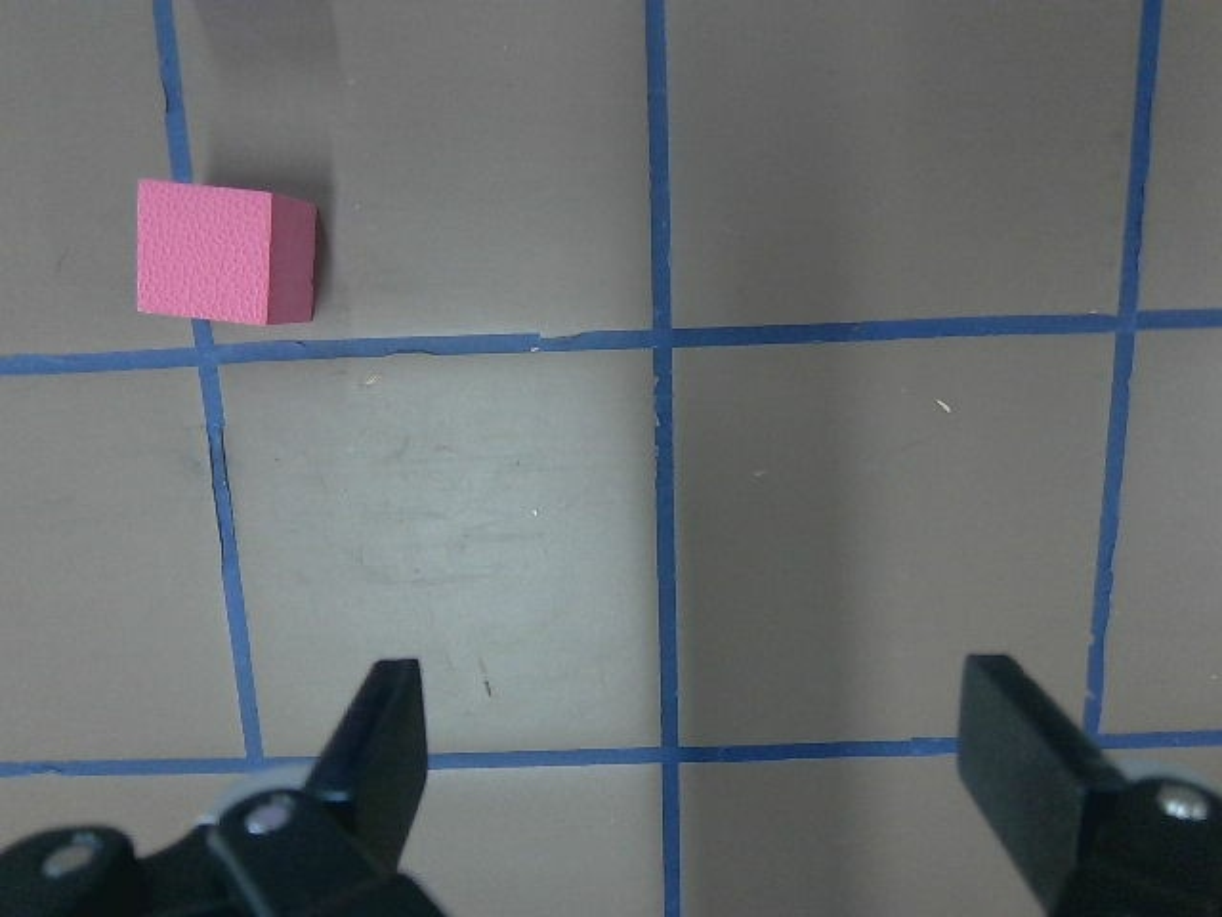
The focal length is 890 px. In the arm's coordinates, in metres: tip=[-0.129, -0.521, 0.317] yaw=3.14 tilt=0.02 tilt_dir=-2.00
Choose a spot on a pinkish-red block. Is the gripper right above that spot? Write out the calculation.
Pinkish-red block: pixel (222, 253)
Spot straight below the gripper: (656, 418)
Offset right in the picture ~ -0.194 m
Offset up in the picture ~ 0.087 m
Picture right, in the arm's axes = (cos(yaw), sin(yaw)) = (cos(3.14), sin(3.14)) = (-1.000, 0.002)
Picture up, in the arm's axes = (-sin(yaw), cos(yaw)) = (-0.002, -1.000)
Move = offset right * picture right + offset up * picture up = -0.194 * (-1.000, 0.002) + 0.087 * (-0.002, -1.000) = (0.194, -0.087) m
Target = tip + move = (-0.129, -0.521) + (0.194, -0.087) = (0.065, -0.608) m
Distance to move = sqrt(0.194**2 + (-0.087)**2) = 0.213 m
Lined up (within 0.02 m)? 0.213 >= 0.02, so no
